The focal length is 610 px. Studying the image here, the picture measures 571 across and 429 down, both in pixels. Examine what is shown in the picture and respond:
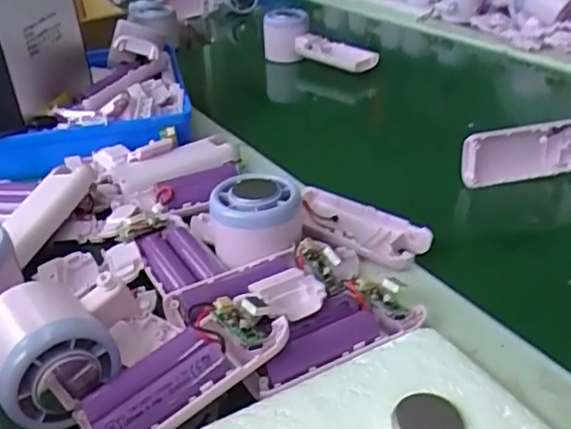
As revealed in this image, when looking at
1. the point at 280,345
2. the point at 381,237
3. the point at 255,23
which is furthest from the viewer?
the point at 255,23

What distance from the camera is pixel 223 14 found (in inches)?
41.48

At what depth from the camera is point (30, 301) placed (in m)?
0.306

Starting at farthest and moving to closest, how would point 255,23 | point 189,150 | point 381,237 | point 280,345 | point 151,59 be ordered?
point 255,23 > point 151,59 > point 189,150 > point 381,237 > point 280,345

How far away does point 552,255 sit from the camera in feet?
1.696

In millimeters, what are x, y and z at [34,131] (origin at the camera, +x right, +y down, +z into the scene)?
(-208, -69, 500)

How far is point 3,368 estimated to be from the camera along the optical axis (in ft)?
0.900

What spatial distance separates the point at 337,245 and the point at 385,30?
69.1 cm

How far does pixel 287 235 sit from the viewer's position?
14.19 inches

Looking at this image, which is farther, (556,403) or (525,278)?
(525,278)

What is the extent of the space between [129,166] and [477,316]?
28.8 centimetres

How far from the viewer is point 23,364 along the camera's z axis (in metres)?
0.269

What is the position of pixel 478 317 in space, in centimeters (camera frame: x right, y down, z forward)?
(10.8, 5.7, 34.7)

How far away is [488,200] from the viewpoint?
49.2cm

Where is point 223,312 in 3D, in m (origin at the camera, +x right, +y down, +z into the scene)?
(-0.031, 0.049, 0.303)

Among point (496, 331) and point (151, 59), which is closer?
point (496, 331)

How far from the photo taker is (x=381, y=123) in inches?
47.99

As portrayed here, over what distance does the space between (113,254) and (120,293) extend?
0.298 ft

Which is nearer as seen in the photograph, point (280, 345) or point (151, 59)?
point (280, 345)

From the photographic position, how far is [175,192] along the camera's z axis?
0.449 metres

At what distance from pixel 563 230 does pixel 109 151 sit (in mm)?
378

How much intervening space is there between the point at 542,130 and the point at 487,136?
45 mm

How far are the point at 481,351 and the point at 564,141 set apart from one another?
224mm
